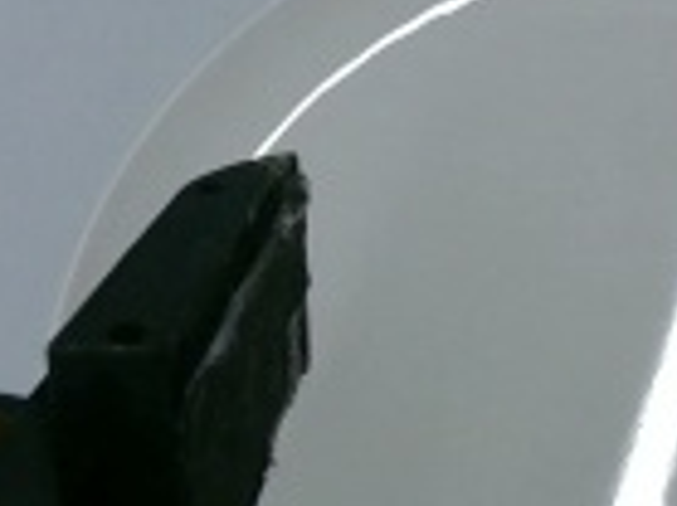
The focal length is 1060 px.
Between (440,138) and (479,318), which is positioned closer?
(479,318)

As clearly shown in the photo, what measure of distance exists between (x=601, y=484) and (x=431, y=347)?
0.05 metres

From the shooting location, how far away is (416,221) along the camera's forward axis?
0.24m

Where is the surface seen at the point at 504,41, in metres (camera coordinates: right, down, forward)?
(0.041, -0.052, 0.253)

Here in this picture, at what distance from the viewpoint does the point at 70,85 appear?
33.7 cm

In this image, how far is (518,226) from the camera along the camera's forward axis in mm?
224

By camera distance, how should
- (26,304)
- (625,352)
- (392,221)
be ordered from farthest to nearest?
1. (26,304)
2. (392,221)
3. (625,352)

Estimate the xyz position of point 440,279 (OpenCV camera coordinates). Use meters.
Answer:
(0.022, 0.006, 0.227)

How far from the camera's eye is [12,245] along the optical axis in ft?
1.01

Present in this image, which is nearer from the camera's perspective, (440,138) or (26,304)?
(440,138)

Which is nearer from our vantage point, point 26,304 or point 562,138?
point 562,138

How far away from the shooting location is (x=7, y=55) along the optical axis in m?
0.36

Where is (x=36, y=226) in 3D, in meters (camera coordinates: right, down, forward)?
(-0.081, -0.008, 0.309)

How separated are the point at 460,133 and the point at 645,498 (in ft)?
0.33

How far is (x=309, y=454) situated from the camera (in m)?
0.22

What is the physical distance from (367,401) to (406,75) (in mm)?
86

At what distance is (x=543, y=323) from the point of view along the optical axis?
0.21 metres

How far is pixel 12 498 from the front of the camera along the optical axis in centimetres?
6.7

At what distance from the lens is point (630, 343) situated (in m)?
0.20

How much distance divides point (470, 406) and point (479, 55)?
0.09 metres

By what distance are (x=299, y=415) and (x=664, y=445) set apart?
79 mm

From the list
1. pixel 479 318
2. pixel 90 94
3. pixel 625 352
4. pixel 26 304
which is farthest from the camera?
pixel 90 94
